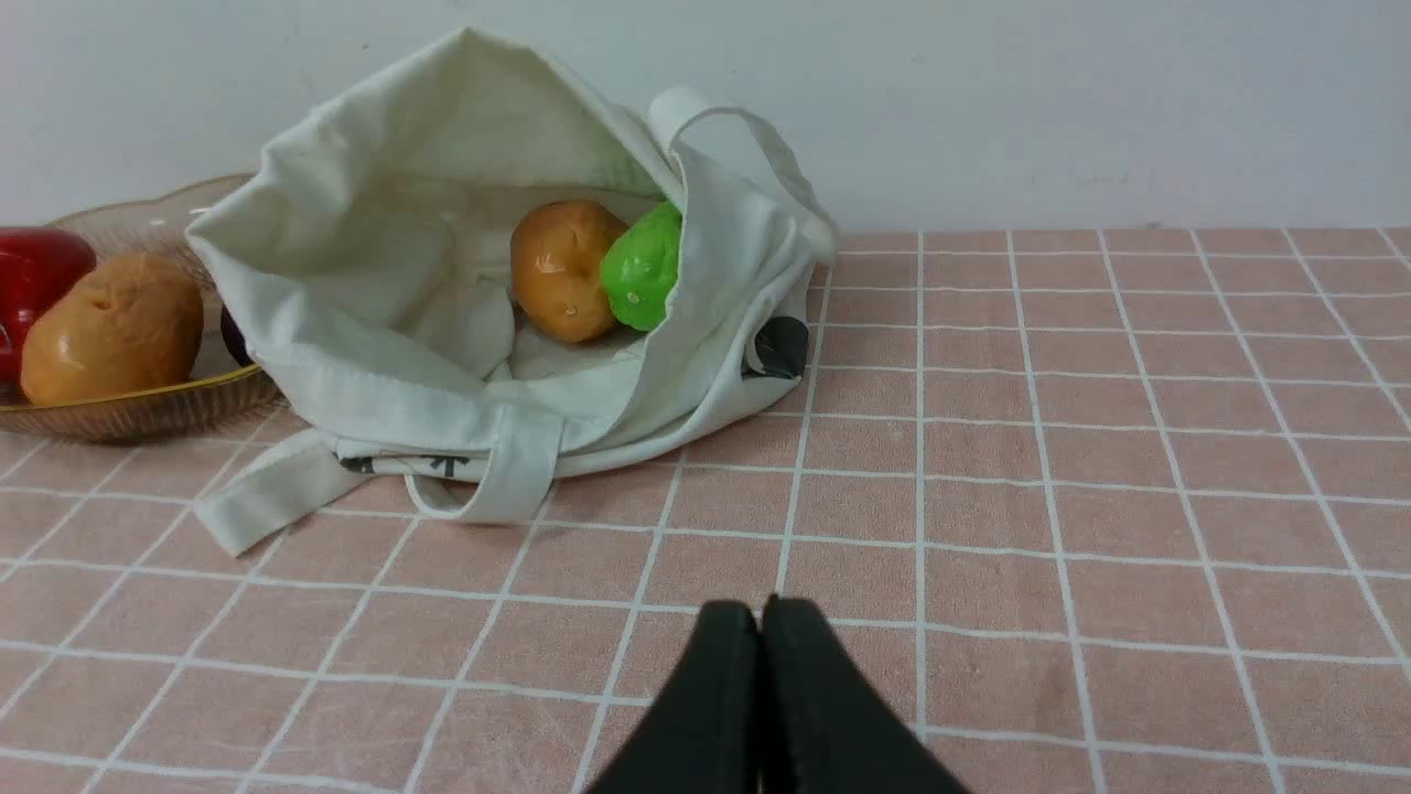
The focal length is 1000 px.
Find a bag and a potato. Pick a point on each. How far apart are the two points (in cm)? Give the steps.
Bag: pixel (387, 364), depth ≈ 39.2 cm
Potato: pixel (563, 268), depth ≈ 46.6 cm
Difference in the image plane ≈ 7.5 cm
Depth difference = 46.6 - 39.2 = 7.4 cm
Total distance = √(difference in the image plane² + depth difference²) = √(7.5² + 7.4²) = 10.5 cm
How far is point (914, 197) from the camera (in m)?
0.597
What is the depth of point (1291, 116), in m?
0.541
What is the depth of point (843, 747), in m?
0.082
